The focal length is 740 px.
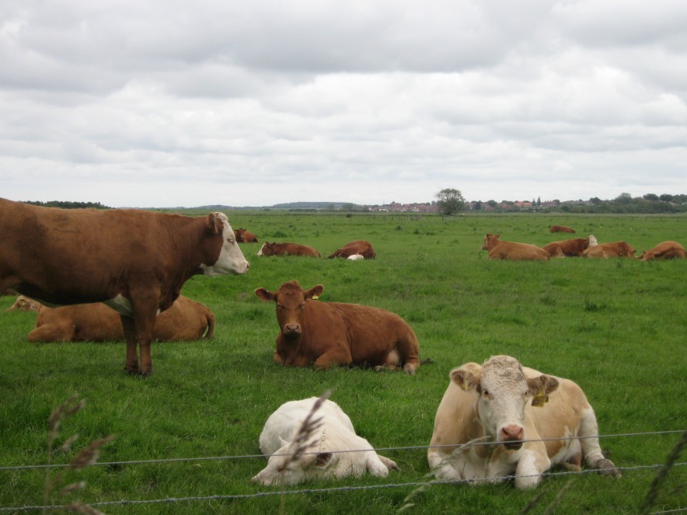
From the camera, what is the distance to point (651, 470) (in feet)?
22.4

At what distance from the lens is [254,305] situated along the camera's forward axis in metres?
17.2

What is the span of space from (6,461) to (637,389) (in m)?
7.65

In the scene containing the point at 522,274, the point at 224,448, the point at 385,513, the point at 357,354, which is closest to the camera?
the point at 385,513

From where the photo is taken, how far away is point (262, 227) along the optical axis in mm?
52801

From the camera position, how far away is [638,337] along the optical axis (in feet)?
45.4

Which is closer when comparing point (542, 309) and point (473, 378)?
point (473, 378)

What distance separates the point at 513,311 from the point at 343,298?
406 centimetres

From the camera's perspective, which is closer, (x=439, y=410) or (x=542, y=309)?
(x=439, y=410)

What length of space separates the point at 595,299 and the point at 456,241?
1829 cm

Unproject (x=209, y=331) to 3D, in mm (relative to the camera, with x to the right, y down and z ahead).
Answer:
(-2398, 1322, 13278)

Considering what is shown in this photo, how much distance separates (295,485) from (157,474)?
3.75 feet

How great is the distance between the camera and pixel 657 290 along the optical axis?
1960 centimetres

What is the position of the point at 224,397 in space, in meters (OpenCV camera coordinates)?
(-1.38, 1.63, 8.62)

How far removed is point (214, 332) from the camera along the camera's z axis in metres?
13.4

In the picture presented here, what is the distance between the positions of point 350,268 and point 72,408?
2024 cm

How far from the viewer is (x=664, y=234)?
46.0 metres

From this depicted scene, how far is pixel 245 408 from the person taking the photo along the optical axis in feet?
26.9

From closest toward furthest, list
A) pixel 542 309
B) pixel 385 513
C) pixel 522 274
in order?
1. pixel 385 513
2. pixel 542 309
3. pixel 522 274

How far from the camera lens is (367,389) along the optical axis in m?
9.59

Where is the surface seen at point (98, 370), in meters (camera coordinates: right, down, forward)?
(-3.16, 1.46, 9.58)

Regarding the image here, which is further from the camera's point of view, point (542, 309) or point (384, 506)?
point (542, 309)

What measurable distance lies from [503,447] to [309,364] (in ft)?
17.2
